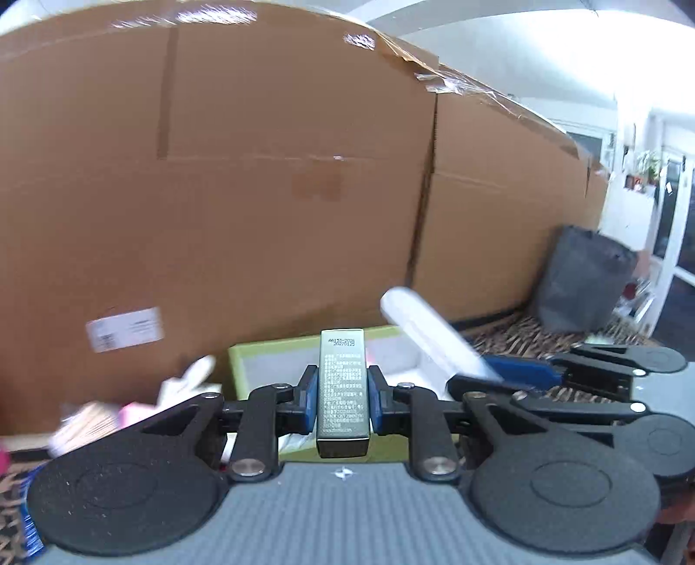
### I need to know if the grey bag at pixel (x=582, y=283) is closer than 100 cm to the camera. True or false?
true

### does pixel (x=105, y=92) sit closer to the lens than pixel (x=290, y=109) does
True or false?
true

### how far away is pixel (x=327, y=44) from the camera in this shot
Report lengths in centimetres.
about 27.7 cm

